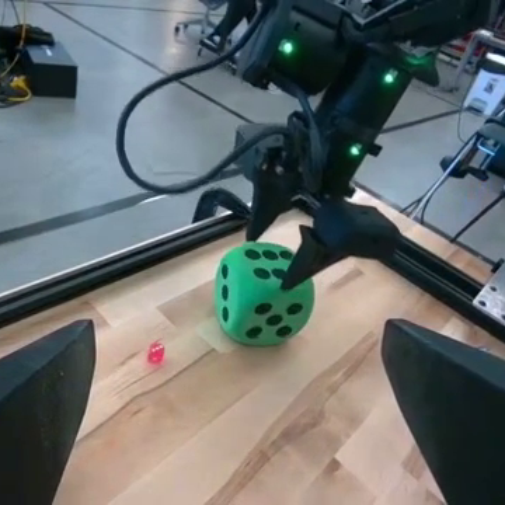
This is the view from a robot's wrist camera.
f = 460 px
<question>Sideways adjustment for the green die? A rough figure will do.</question>
<answer>Estimate: 5 cm right.</answer>
<question>How far does the TCP still need to travel forward to reach the level of the green die? A rough figure will do.</question>
<answer>Close to 29 cm.</answer>
